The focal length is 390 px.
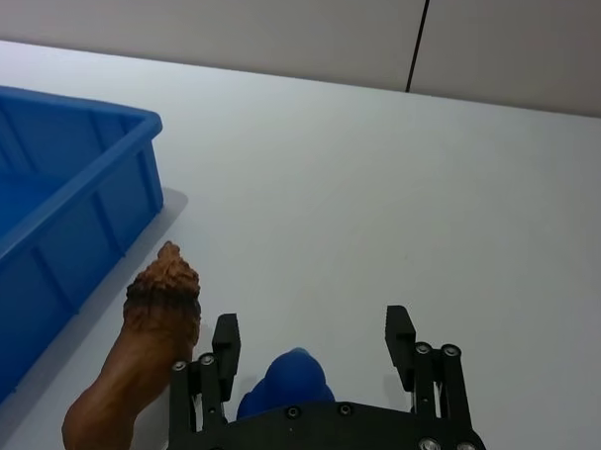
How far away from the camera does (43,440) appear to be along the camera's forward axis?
0.176 m

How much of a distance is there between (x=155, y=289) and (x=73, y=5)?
516 mm

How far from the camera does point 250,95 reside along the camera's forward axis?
44.5 centimetres

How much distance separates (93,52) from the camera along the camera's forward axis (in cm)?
52.3

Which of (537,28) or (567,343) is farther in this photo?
(537,28)

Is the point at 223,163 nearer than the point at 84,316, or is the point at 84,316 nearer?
the point at 84,316

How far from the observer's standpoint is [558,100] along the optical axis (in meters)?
0.456

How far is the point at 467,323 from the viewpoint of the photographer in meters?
0.233

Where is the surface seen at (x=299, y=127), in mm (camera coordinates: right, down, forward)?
(-1, -100, 398)

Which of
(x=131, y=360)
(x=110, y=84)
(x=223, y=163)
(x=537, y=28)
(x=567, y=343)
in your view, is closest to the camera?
(x=131, y=360)

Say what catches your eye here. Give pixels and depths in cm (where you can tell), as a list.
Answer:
- brown doll (155, 312): 16.0 cm
- blue doll (290, 373)

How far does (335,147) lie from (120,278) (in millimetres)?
222

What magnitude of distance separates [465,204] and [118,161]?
26.0 cm

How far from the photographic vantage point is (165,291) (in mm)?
160

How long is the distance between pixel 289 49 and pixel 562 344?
0.420m

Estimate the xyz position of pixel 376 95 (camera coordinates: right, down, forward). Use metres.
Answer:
(0.090, -0.153, 0.457)

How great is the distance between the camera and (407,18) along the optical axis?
16.92 inches

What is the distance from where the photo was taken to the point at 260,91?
45.4 cm
